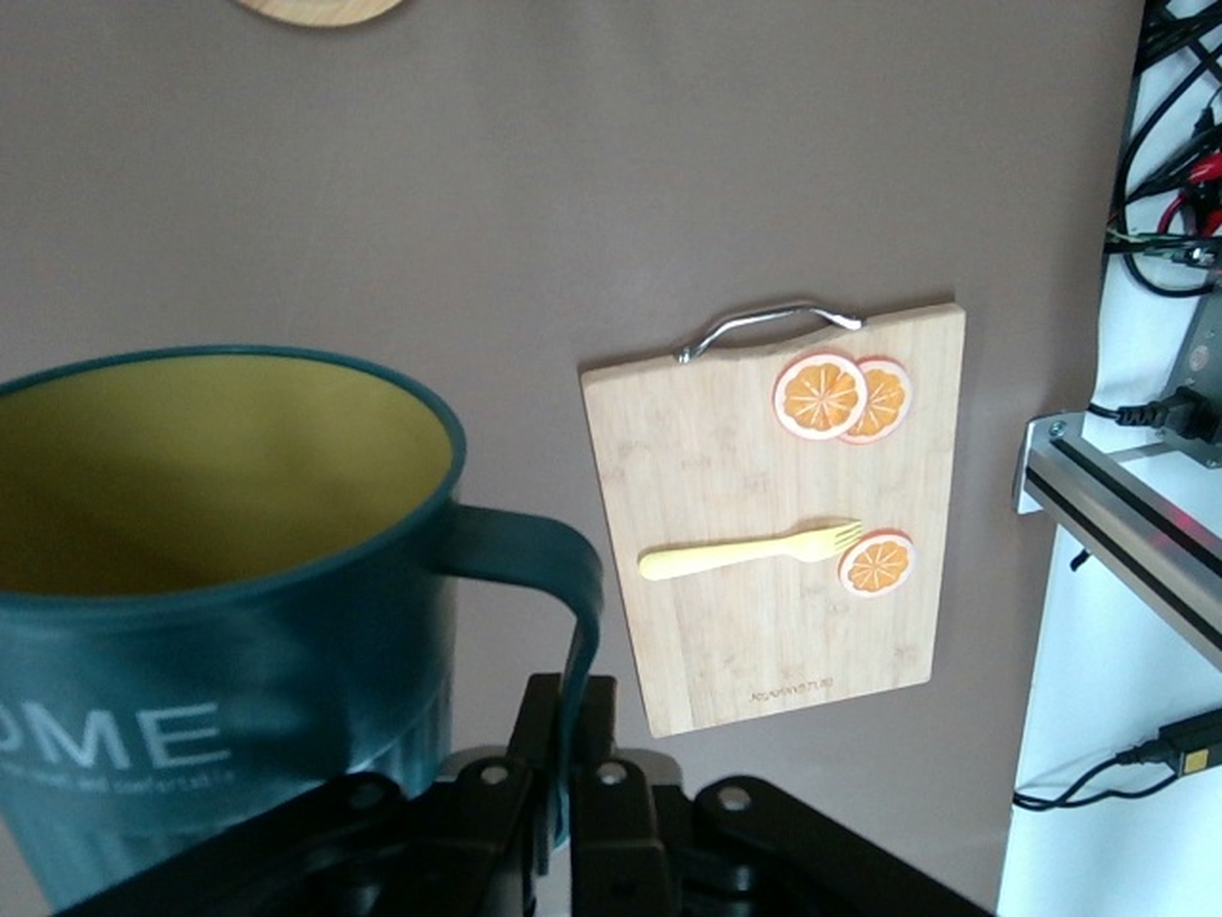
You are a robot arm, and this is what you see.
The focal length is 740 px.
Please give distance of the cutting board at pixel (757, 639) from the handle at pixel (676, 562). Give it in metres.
0.109 m.
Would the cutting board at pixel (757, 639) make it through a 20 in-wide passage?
Yep.
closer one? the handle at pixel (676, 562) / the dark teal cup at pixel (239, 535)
The dark teal cup.
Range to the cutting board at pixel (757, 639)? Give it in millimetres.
568 mm.
